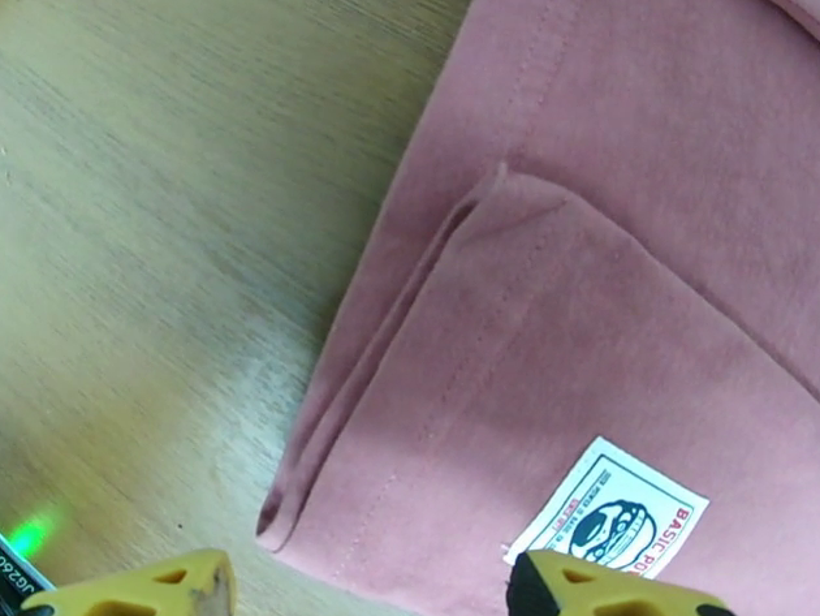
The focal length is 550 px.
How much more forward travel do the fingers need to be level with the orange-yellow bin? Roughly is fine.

can't see any orange-yellow bin

teleop check: sideways distance from claw to the white label near (604, 520)? Roughly is fine.

right by 0.05 metres

